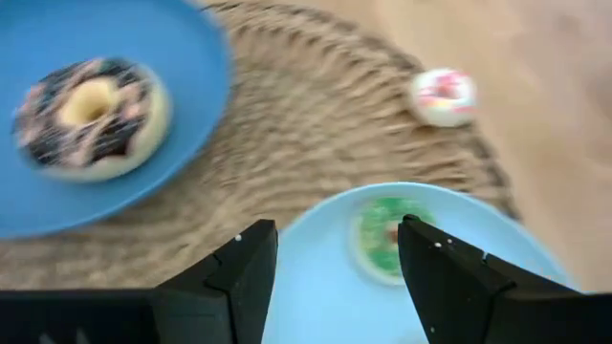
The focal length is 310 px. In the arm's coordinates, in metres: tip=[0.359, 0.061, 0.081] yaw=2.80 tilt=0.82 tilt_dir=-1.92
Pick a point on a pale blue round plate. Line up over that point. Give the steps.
Pale blue round plate: at (316, 286)
Going straight down, the gripper lands at: (327, 266)
Error right in the picture ≈ -0.006 m
Error up in the picture ≈ -0.011 m
Picture right, in the arm's axes = (cos(yaw), sin(yaw)) = (cos(2.80), sin(2.80)) = (-0.942, 0.335)
Picture up, in the arm's axes = (-sin(yaw), cos(yaw)) = (-0.335, -0.942)
Move = error right × picture right + error up × picture up = -0.006 × (-0.942, 0.335) + (-0.011) × (-0.335, -0.942) = (0.009, 0.008) m
Target = tip + move = (0.359, 0.061) + (0.009, 0.008) = (0.368, 0.069) m
Distance to move = √(0.009² + 0.008²) = 0.012 m
Lined up to begin with (within 0.02 m)? 0.012 < 0.02, so yes
